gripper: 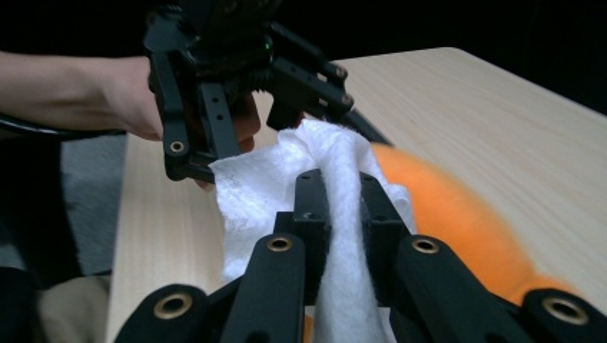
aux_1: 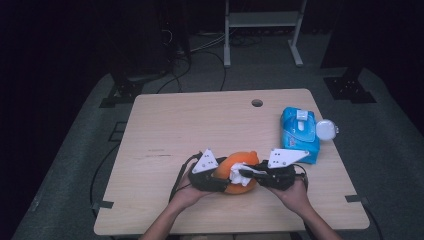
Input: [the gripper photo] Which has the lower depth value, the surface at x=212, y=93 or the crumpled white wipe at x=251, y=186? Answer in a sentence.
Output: Of the surface at x=212, y=93 and the crumpled white wipe at x=251, y=186, the lower depth value goes to the crumpled white wipe at x=251, y=186.
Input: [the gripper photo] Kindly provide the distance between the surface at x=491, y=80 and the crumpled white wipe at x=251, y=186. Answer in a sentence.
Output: The estimated distance from the crumpled white wipe at x=251, y=186 to the surface at x=491, y=80 is 21.3 inches.
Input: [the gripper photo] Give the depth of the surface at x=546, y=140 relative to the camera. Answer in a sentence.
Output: The distance between the lens and the surface at x=546, y=140 is 14.7 inches.
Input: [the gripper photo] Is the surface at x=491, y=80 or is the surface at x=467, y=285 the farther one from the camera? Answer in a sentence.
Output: Of the two, the surface at x=491, y=80 and the surface at x=467, y=285, the farther is the surface at x=491, y=80.
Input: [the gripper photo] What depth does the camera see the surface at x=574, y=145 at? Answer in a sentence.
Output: From where the picture was taken, the surface at x=574, y=145 is about 14.4 inches away.
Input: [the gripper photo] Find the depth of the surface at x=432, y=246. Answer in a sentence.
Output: The estimated depth of the surface at x=432, y=246 from the camera is 2.6 inches.
